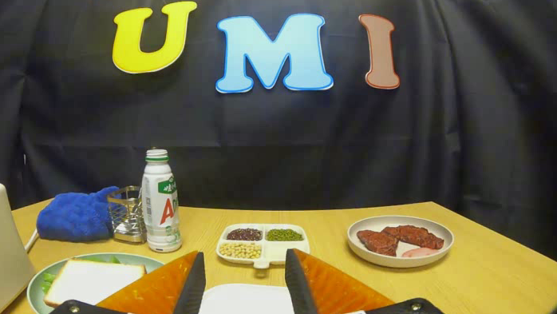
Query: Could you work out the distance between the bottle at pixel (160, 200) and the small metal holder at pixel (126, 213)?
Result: 112 millimeters
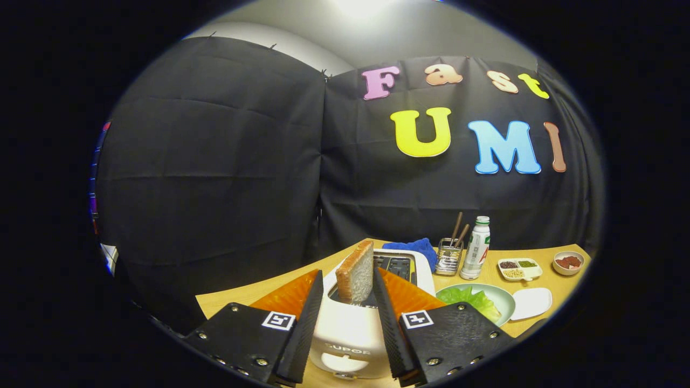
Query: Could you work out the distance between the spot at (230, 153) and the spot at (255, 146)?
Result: 137 millimeters
